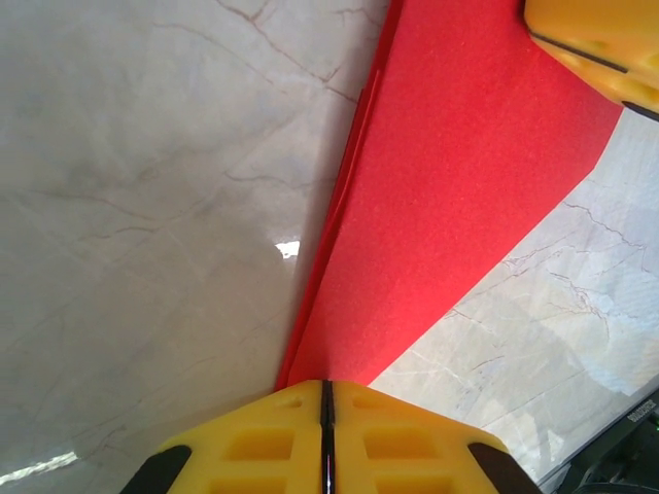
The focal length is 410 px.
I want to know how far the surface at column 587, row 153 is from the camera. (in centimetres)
11.8 cm, roughly.

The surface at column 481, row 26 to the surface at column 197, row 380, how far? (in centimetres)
8.4 cm or so.

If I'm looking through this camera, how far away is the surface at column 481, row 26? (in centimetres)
Close to 7.5 cm.

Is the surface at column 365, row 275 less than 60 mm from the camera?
nope

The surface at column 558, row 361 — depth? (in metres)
0.183 m.

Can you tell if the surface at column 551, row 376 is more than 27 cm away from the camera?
nope

